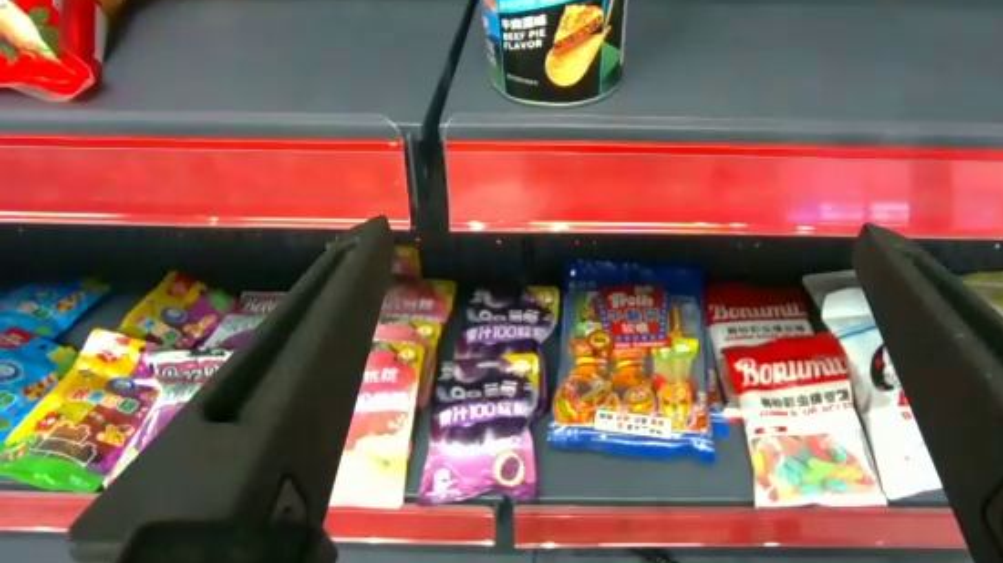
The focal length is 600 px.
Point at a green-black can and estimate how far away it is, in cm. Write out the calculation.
Pixel: (548, 13)
Edges: (484, 18), (624, 18)
Apparent span = 624 - 484 = 140 px
Physical span ≈ 5.7 cm
Depth = focal length * physical span / apparent span = 600 * 5.7 / 140 = 24.4 cm
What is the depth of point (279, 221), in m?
0.255
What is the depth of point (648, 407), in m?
0.562
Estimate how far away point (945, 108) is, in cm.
26.5
